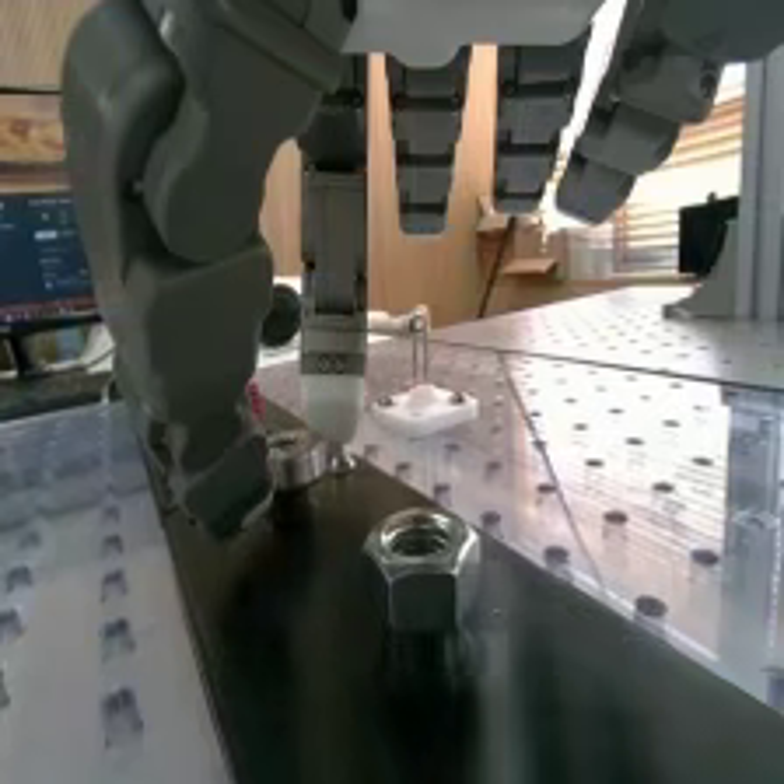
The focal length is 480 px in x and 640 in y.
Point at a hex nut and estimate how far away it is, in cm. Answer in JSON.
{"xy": [428, 561], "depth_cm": 7.8}
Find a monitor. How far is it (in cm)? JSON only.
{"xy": [43, 271], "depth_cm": 85.0}
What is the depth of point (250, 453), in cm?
9.8
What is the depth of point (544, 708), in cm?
7.6
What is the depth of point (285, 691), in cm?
8.5
